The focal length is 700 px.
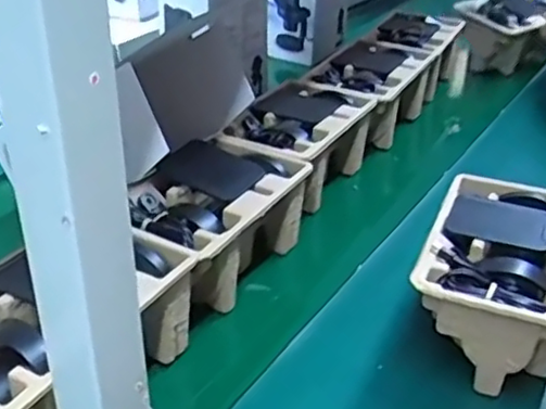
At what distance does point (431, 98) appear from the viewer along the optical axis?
4.084 feet

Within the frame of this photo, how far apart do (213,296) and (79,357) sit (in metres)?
0.357

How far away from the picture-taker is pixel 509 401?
24.30 inches

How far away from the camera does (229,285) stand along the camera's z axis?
0.723 meters

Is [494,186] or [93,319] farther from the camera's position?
[494,186]

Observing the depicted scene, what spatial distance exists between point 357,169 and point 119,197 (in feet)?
2.291

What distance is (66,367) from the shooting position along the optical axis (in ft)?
1.260

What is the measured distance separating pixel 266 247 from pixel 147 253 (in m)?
0.214

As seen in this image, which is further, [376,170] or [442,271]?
[376,170]

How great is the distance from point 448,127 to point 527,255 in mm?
599

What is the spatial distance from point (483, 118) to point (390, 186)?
0.468 m

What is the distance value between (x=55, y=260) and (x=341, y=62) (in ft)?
2.753

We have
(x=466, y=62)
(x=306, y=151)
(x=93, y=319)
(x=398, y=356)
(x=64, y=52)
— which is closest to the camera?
(x=64, y=52)

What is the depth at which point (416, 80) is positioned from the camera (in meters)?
1.119

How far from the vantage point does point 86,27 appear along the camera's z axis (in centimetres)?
30.4

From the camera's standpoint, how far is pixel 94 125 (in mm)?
323

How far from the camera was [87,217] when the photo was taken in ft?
1.092

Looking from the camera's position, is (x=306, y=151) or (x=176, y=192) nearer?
(x=176, y=192)

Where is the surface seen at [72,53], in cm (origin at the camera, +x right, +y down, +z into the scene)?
(-8.5, -6.4, 30.1)

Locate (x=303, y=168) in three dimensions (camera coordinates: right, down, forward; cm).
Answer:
(3.5, -4.1, 79.5)

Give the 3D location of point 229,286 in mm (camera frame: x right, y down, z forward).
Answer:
(-44, 85, 723)

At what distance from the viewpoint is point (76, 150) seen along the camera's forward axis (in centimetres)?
31.5

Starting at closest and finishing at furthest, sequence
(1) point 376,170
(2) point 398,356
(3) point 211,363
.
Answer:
(2) point 398,356, (3) point 211,363, (1) point 376,170
